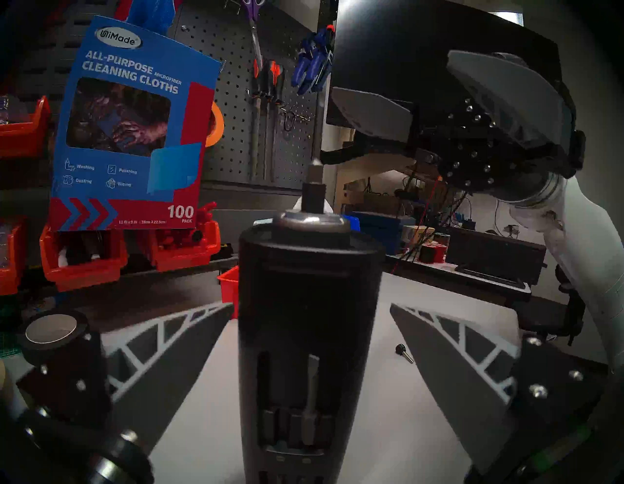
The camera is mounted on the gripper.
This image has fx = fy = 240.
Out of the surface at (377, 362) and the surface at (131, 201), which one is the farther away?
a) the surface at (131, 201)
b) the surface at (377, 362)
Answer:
b
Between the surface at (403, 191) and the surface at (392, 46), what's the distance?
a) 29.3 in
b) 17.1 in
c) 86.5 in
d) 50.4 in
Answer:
d
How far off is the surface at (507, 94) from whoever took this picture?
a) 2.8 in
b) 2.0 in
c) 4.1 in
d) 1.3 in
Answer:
a
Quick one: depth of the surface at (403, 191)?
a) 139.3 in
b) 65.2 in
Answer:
b
